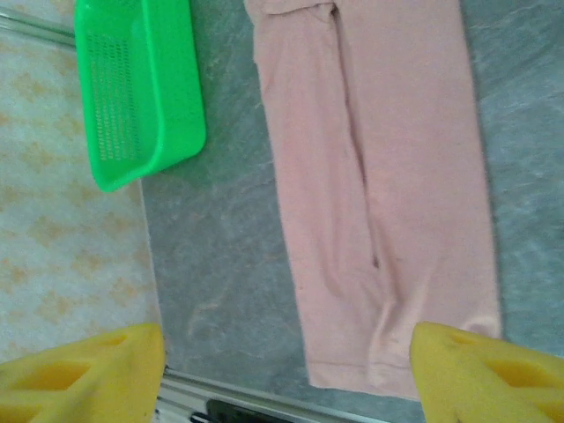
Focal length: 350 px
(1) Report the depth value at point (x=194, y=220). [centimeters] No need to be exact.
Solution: Roughly 57cm from the viewpoint.
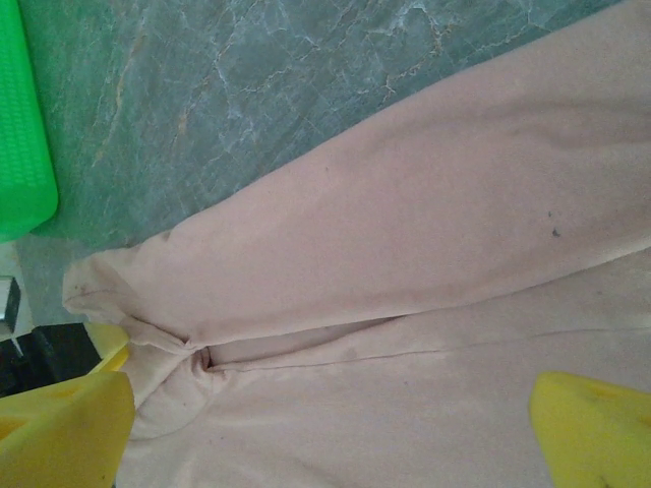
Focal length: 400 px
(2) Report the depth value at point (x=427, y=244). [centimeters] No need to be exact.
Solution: Roughly 20cm from the viewpoint.
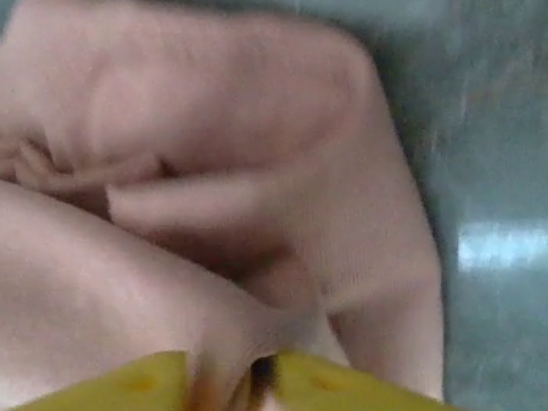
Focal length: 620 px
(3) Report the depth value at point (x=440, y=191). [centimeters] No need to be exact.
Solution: Roughly 12cm from the viewpoint.
